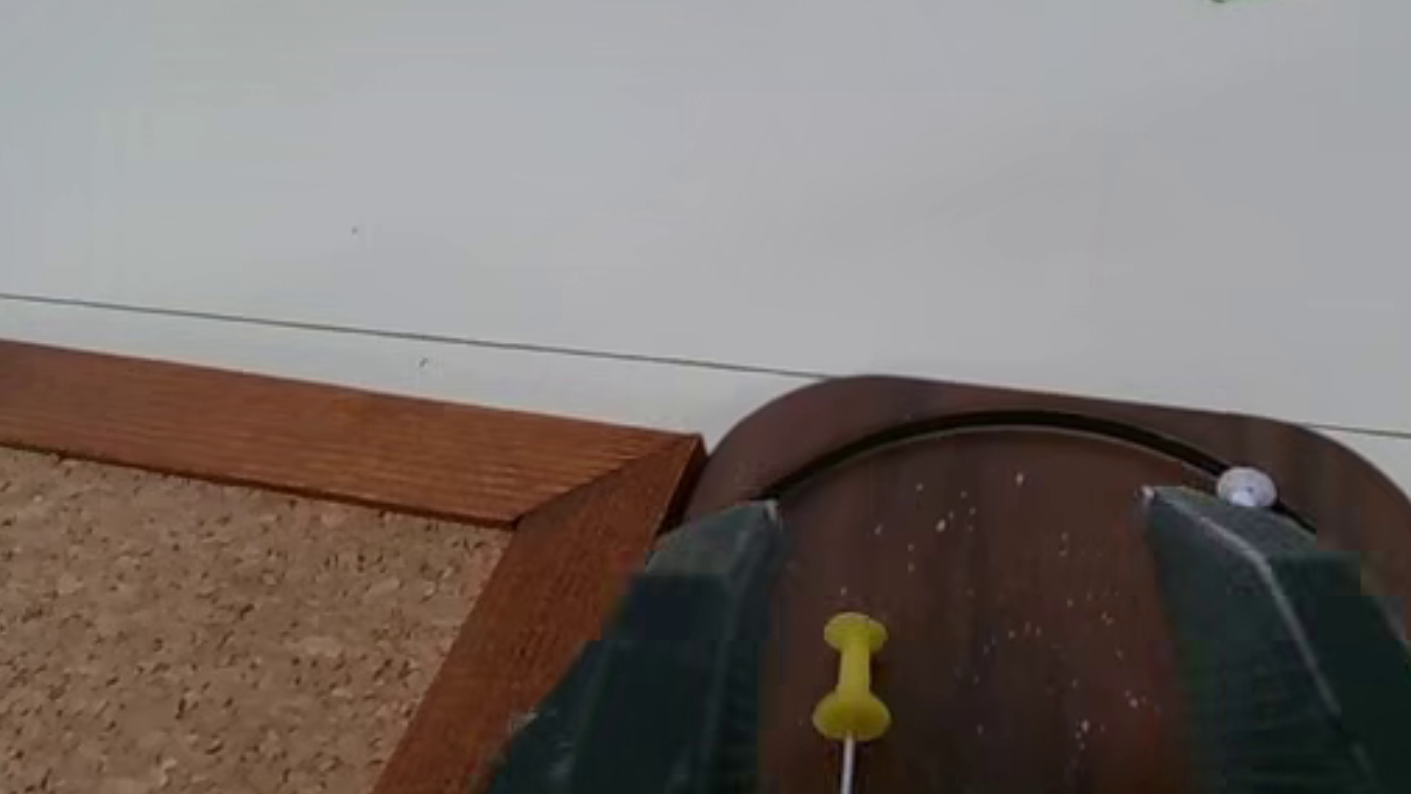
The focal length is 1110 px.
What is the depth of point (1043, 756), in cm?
12.3
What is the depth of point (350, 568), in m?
0.145
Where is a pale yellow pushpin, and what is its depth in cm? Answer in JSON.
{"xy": [853, 717], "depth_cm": 12.5}
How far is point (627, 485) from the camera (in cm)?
14.6
